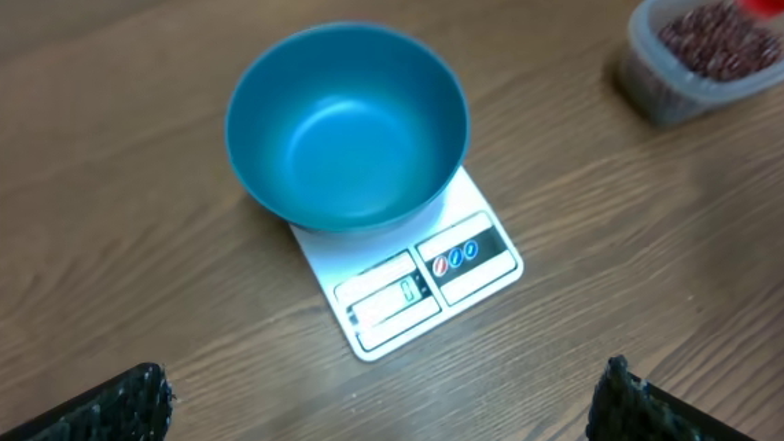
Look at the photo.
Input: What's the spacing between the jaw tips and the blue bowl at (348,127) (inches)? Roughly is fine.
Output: It measures 12 inches.
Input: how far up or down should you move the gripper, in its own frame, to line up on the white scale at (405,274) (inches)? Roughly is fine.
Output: Go 4 inches down.
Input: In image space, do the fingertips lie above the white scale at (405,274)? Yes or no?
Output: No.
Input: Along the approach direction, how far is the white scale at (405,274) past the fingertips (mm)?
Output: About 230 millimeters.
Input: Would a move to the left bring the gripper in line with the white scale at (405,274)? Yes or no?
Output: no
